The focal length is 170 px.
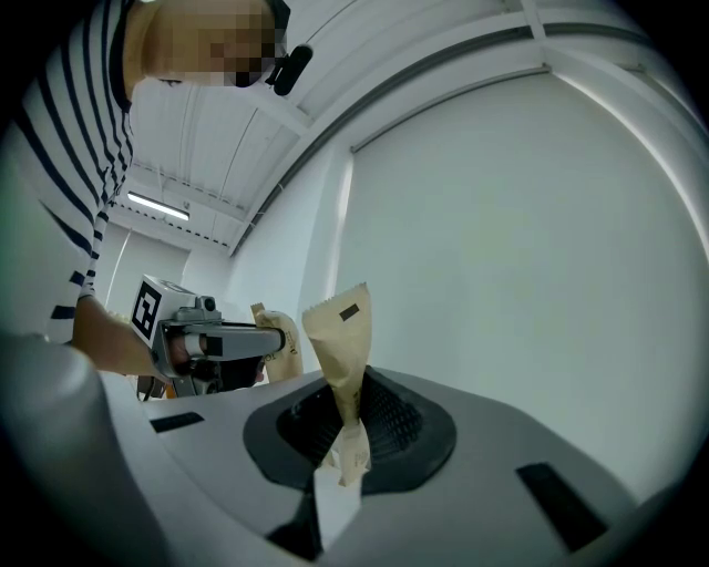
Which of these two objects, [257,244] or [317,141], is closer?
[317,141]

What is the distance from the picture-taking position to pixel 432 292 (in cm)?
47.8

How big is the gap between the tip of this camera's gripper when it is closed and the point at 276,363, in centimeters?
9.0

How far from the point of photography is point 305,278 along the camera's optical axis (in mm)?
710

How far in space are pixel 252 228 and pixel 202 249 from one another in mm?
1932

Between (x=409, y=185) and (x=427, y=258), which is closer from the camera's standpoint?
(x=427, y=258)

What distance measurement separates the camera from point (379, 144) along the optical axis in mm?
951

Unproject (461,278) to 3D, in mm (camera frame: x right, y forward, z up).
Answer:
(301, 432, 15)

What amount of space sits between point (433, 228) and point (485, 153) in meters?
0.40

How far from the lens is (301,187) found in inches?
46.52

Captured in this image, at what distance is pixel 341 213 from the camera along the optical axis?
3.088 feet

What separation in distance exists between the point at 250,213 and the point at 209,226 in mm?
1659

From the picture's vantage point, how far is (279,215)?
138.6 cm

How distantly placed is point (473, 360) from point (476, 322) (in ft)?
0.32

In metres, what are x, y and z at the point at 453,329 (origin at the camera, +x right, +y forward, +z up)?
(0.264, 0.407, -0.124)

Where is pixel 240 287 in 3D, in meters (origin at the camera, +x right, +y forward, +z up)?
(-1.346, 1.738, -0.044)

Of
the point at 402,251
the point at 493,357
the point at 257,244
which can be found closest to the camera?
the point at 493,357

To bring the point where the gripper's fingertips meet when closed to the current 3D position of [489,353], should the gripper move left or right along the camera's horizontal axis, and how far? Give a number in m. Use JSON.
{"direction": "right", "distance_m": 0.334}

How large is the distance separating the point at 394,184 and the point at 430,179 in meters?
0.19

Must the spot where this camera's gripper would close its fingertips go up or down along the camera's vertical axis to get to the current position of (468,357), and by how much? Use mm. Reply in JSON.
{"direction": "down", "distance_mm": 135}

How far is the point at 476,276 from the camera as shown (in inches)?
15.87

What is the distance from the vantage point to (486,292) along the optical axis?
1.228 ft

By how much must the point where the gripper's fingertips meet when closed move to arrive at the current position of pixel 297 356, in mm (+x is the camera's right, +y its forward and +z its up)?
(-53, 53, -22)

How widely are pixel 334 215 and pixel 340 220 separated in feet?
0.17

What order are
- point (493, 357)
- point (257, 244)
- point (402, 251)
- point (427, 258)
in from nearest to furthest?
point (493, 357) < point (427, 258) < point (402, 251) < point (257, 244)

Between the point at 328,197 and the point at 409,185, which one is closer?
the point at 409,185

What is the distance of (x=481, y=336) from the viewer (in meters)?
0.35
